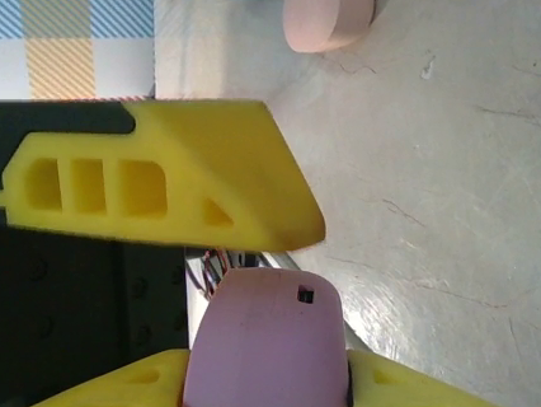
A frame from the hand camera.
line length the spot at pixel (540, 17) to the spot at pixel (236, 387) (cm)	16.7
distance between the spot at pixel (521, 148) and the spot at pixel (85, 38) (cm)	63.8
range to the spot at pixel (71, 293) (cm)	13.8
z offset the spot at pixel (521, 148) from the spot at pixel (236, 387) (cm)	11.5
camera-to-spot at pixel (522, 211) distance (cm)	19.0
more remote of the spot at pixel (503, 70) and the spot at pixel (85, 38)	spot at pixel (85, 38)
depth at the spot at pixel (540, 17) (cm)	17.2
